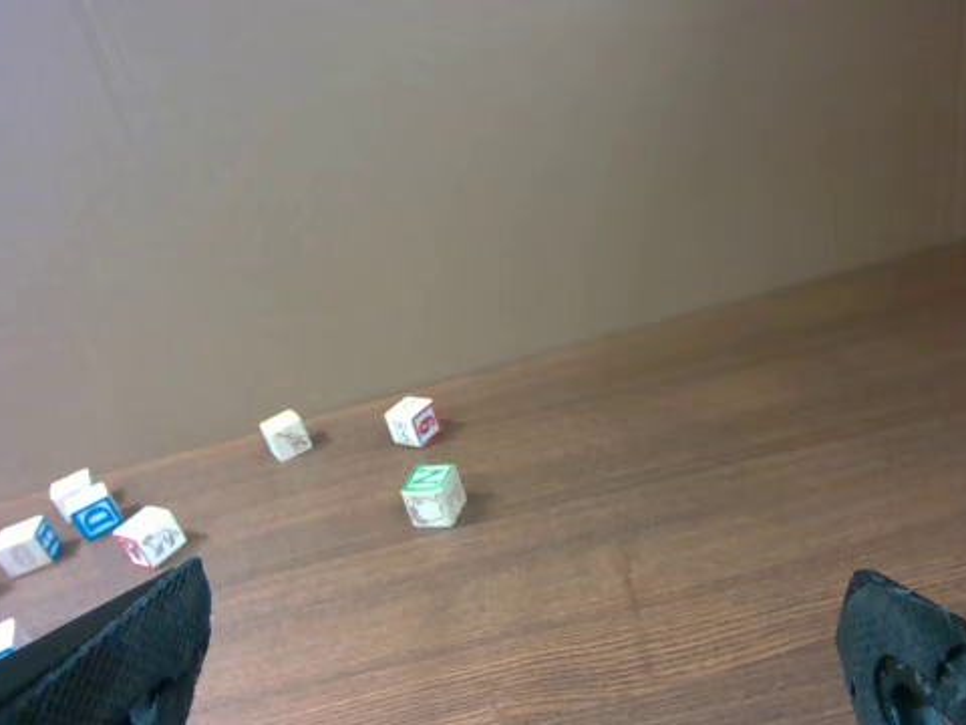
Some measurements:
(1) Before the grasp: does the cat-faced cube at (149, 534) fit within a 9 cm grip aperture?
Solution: yes
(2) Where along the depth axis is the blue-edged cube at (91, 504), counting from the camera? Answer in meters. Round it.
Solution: That's 0.52 m.
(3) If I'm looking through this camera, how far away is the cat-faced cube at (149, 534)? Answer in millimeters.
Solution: The camera is 460 mm from the cat-faced cube at (149, 534).
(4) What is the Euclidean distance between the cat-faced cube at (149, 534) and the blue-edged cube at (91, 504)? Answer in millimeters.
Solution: Estimated: 103 mm.
